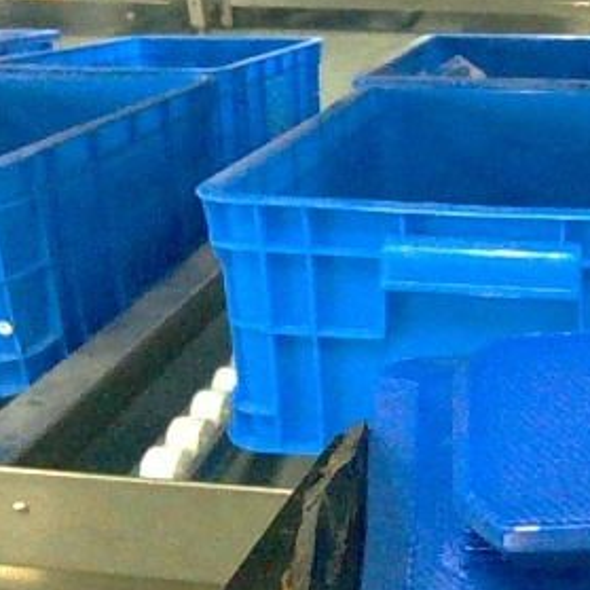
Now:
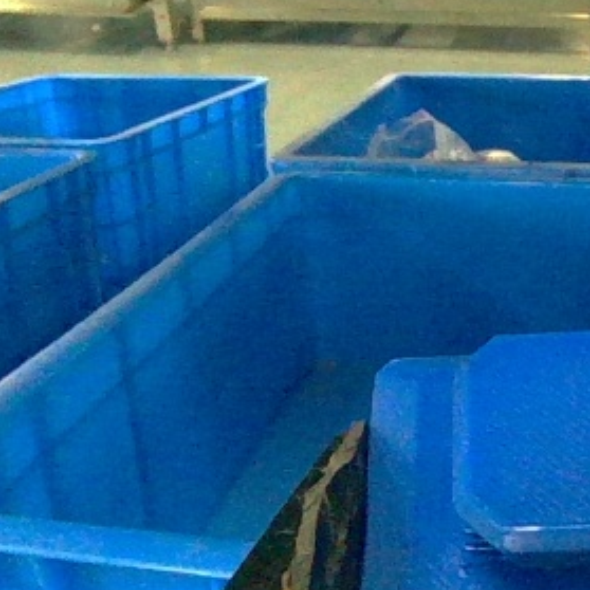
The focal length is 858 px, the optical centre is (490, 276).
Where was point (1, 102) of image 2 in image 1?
[101, 55]
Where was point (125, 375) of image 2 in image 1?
[295, 179]
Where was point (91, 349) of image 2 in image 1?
[282, 153]
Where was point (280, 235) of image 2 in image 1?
[366, 126]
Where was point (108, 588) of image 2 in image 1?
[340, 231]
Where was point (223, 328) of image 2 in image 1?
[338, 176]
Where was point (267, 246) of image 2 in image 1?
[360, 131]
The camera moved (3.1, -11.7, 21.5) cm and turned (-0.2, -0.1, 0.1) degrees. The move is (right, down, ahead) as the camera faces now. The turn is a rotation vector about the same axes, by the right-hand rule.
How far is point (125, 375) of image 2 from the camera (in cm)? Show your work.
Match in image 1: (295, 179)
Lens distortion: small
With the camera's turn undone = (295, 179) rotated by (0.2, 0.1, -0.1) degrees = (296, 176)
Disparity in y = 176 - 375 = -199 px
Pixels from centre = 176 - 276 = -100 px
Depth = (focal length * move down - pixels from centre * move ahead) / disparity = (858 * (-11.7) - (-100) * 21.5) / (-199) = (-10038.6 - (-2150)) / (-199) = -7888.6 / (-199) = 39.6 cm
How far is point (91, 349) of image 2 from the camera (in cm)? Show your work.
Match in image 1: (282, 153)
Lens distortion: small
With the camera's turn undone = (282, 153) rotated by (0.2, 0.1, -0.1) degrees = (283, 150)
Disparity in y = 150 - 349 = -199 px
Pixels from centre = 150 - 276 = -126 px
Depth = (focal length * move down - pixels from centre * move ahead) / disparity = (858 * (-11.7) - (-126) * 21.5) / (-199) = (-10038.6 - (-2709)) / (-199) = -7329.6 / (-199) = 36.8 cm
